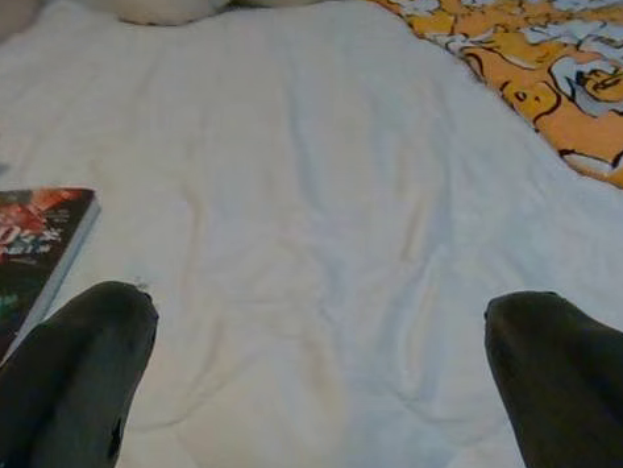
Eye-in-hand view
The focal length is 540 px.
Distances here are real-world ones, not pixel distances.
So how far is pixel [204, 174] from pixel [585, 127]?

37.9 cm

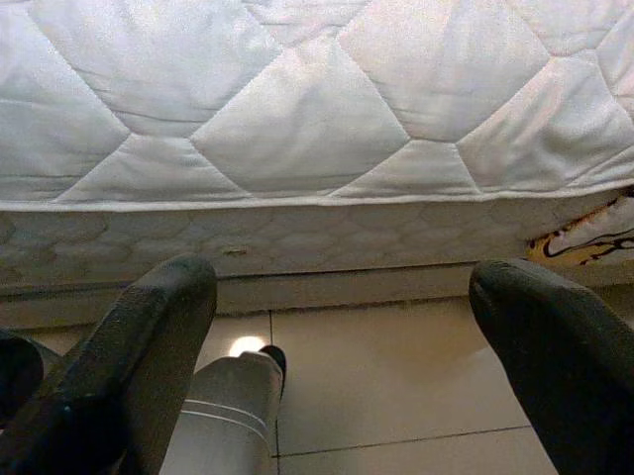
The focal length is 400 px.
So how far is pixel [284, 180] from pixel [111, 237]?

17.1 cm

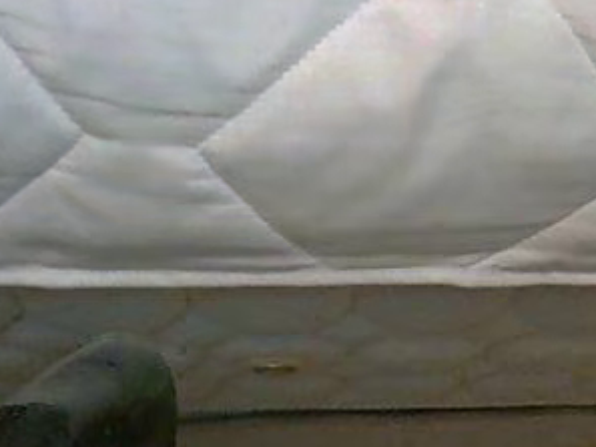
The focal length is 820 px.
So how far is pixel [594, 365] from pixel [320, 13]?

26.8 cm

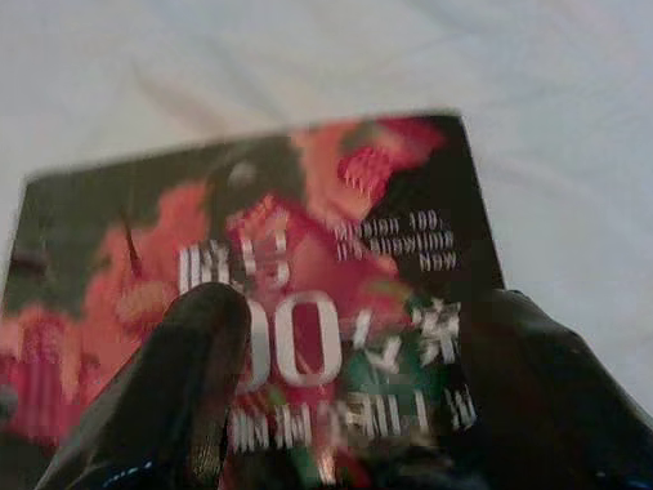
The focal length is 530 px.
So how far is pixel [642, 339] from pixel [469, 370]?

7.0 cm

